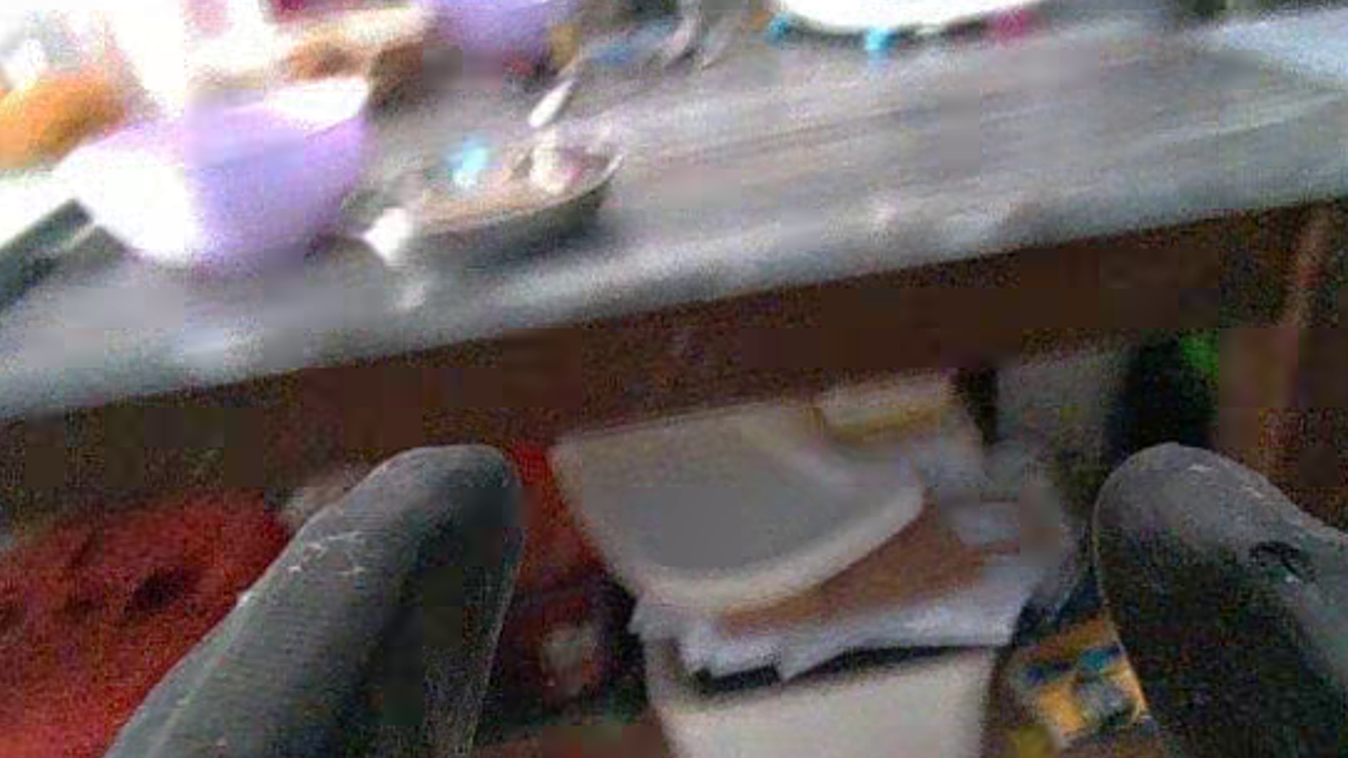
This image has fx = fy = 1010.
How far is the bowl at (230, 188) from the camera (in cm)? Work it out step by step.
Actual size ≈ 13.3 cm
Edge pixels: (95, 221), (366, 156)
Apparent size = √((366 − 95)² + (221 − 156)²) = 279 px
Distance = focal length × actual size ÷ apparent size = 1010 × 13.3 ÷ 279 = 48.1 cm
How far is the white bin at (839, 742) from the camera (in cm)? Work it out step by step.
Actual size ≈ 31.1 cm
Edge pixels: (668, 740), (982, 745)
Apparent size = √((982 − 668)² + (745 − 740)²) = 314 px
Distance = focal length × actual size ÷ apparent size = 1010 × 31.1 ÷ 314 = 100.0 cm
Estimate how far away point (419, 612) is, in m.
0.072
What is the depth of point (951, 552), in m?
0.942
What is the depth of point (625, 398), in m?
0.479
